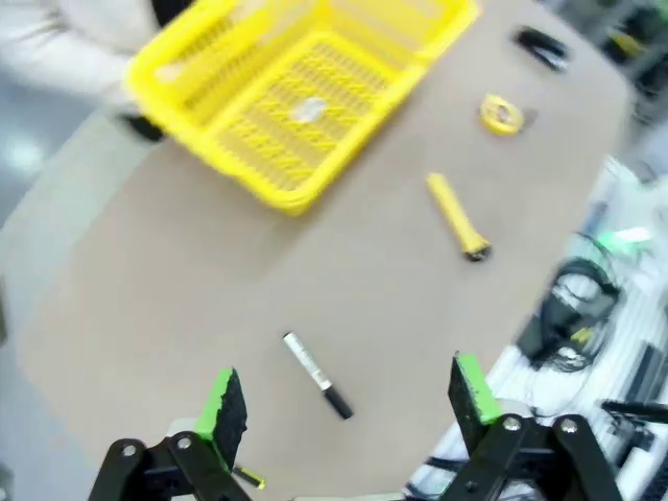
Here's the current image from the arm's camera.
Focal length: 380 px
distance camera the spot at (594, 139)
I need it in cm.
About 56.6 cm
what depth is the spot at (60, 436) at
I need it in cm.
About 117.6 cm
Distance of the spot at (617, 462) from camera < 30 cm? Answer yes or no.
No
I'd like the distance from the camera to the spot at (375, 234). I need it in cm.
About 51.2 cm
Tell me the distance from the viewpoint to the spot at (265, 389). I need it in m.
About 0.467 m
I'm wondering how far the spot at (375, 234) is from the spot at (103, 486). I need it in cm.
About 46.1 cm
